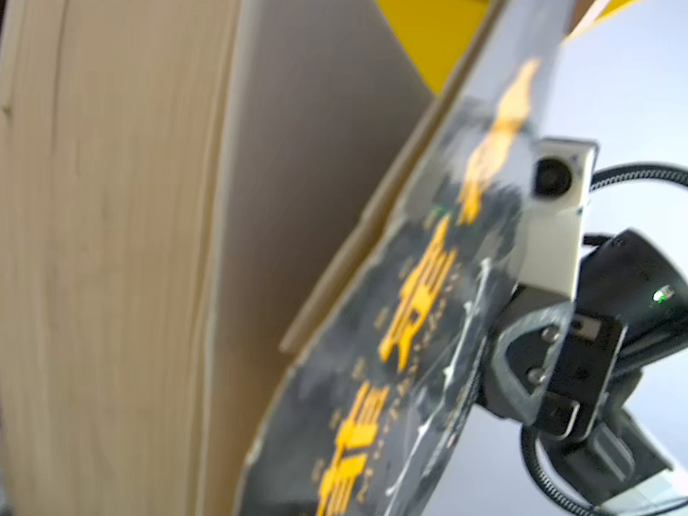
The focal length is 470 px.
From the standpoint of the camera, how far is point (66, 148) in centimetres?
4.6

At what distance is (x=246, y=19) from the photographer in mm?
48

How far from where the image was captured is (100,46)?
0.047 m

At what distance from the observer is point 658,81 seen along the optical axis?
2.324ft

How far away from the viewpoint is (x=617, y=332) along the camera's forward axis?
0.963 feet

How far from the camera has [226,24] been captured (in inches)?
1.86

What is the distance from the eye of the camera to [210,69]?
4.7 centimetres

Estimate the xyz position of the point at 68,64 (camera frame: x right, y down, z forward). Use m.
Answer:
(-0.029, -0.020, 0.046)

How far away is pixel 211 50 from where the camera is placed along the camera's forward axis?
4.7 cm

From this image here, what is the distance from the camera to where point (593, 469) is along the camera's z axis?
1.183ft

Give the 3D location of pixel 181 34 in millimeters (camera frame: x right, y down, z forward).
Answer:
(-17, -21, 47)
